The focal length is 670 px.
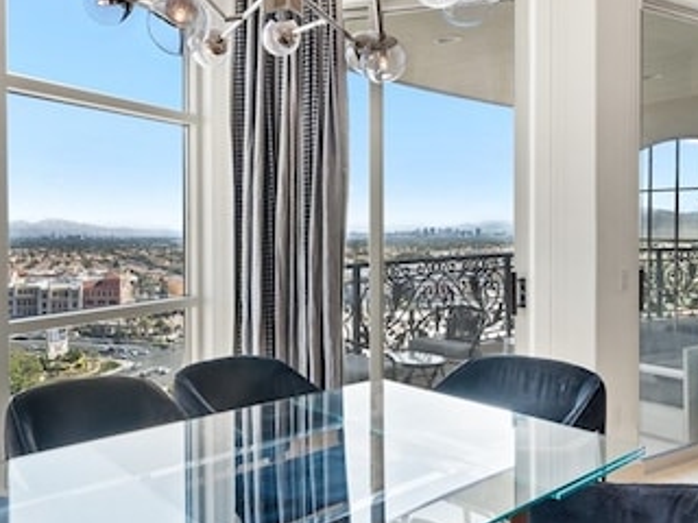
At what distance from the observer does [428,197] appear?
12.0 ft

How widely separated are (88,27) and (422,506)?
2414 mm

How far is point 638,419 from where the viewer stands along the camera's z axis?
364 centimetres

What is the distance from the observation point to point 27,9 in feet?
8.41

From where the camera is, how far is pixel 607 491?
1.76m

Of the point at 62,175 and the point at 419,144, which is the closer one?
the point at 62,175

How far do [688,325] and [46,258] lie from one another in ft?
11.6

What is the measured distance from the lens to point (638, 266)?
3623mm

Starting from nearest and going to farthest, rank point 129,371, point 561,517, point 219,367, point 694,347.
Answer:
1. point 561,517
2. point 219,367
3. point 129,371
4. point 694,347

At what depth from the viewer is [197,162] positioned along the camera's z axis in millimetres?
3485

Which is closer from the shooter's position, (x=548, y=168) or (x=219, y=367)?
(x=219, y=367)

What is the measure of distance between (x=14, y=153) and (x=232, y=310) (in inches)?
54.9

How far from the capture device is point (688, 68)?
4.05m

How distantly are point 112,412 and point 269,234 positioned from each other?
142cm

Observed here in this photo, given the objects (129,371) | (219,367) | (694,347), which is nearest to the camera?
(219,367)

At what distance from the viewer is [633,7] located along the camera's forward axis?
347 cm

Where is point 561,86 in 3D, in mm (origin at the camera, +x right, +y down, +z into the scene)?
(988, -848, 3389)

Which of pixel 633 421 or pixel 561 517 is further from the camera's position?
pixel 633 421

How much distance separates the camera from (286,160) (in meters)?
3.28

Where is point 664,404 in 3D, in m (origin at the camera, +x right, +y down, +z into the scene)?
(1.68, 0.77, 4.06)

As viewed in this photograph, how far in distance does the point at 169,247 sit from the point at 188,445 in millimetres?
1555

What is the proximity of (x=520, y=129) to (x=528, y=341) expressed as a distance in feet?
3.47

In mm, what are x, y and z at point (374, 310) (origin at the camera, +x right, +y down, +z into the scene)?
(109, 254, 3629)
